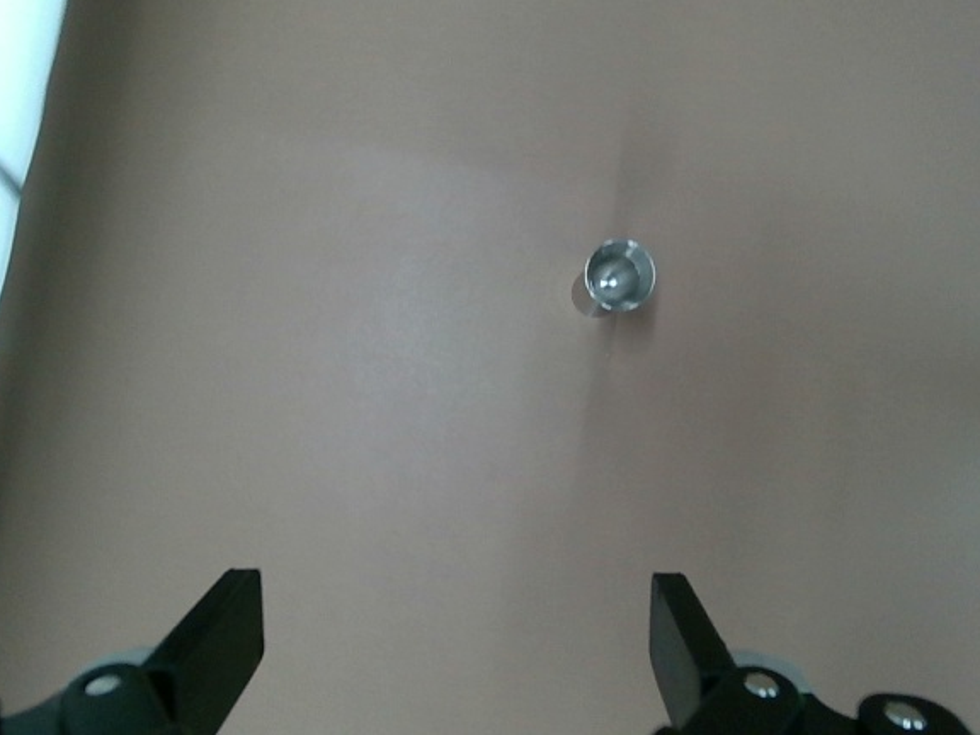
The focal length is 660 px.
Q1. vertical offset, wrist-cam image, gripper line to the jigger seen at (620, 276)
Measure in cm. Roughly is fine.
A1. up: 8 centimeters

Q2. How far is the jigger seen at (620, 276) from me, looking through this camera, in cm? Roughly is fine.
A2. 46 centimeters

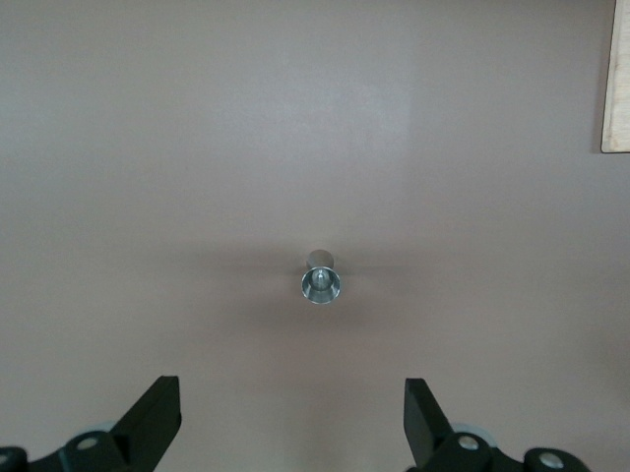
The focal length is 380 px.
Q3. How far is the metal jigger seen at (323, 279) from me, looking through this camera, in cm? Roughly is fine.
A3. 49 centimeters

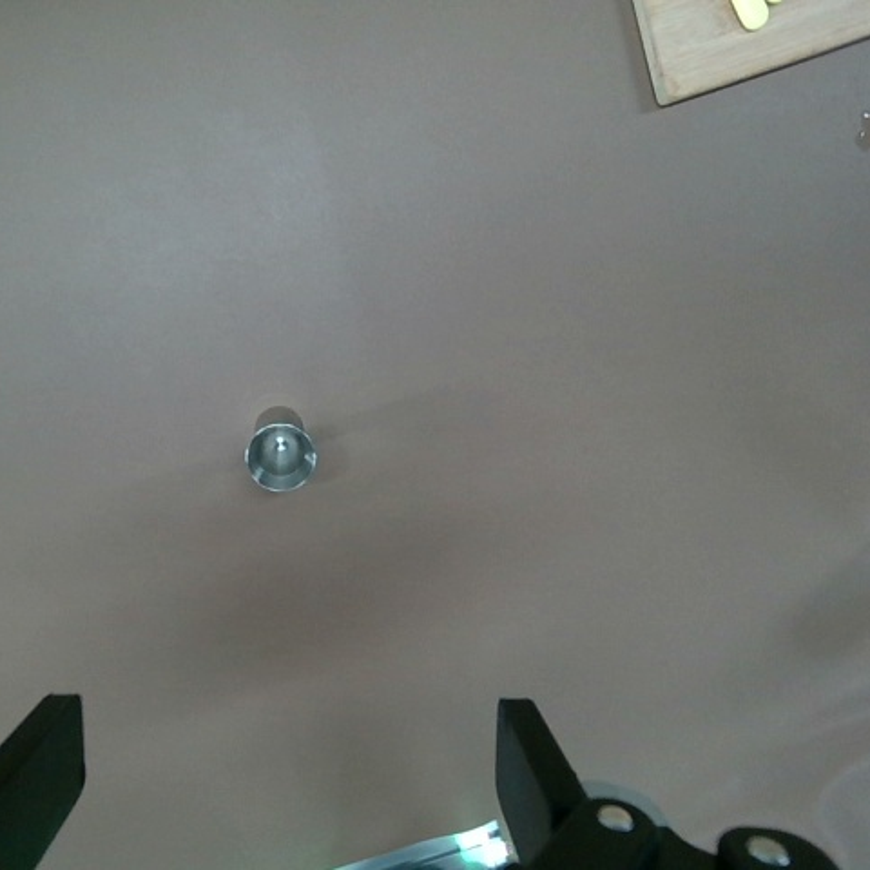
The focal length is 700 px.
Q4. How far is the small metal jigger seen at (281, 450) from me, looking through this camera, in cm? Roughly is fine.
A4. 50 centimeters

